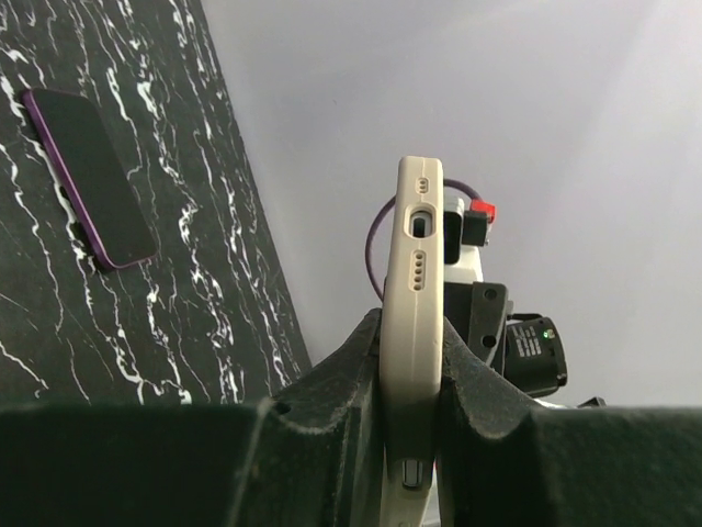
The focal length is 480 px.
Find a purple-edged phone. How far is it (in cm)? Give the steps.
Location: (91, 177)
Opposite edges: (51, 90), (134, 264)
Span in pixels = √((134 - 51)² + (264 - 90)²) = 193 px
Real span ≈ 14.6 cm
Distance from the camera = focal length · real span / span in pixels = 480 · 14.6 / 193 = 36.3 cm
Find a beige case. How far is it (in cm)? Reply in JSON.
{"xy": [415, 286], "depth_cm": 10.7}
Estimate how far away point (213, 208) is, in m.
0.588
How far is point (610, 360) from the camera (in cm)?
77.1
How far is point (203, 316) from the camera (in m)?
0.497
